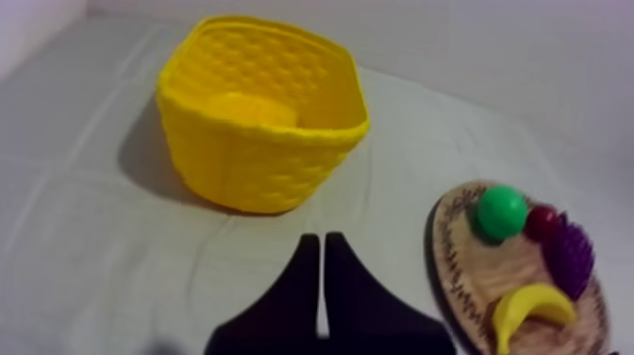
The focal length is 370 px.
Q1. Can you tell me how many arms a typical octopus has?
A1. An octopus typically has eight arms.

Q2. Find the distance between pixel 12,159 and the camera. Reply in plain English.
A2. Approximately 30.6 cm.

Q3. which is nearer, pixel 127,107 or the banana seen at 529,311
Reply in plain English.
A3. The banana seen at 529,311 is nearer.

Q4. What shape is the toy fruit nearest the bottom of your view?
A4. It is a curved crescent shape.

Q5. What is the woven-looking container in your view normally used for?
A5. Holding or carrying things

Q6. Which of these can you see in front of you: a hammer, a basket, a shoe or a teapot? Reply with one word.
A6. Basket

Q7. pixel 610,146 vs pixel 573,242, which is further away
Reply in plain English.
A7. Pixel 610,146 is the more distant one.

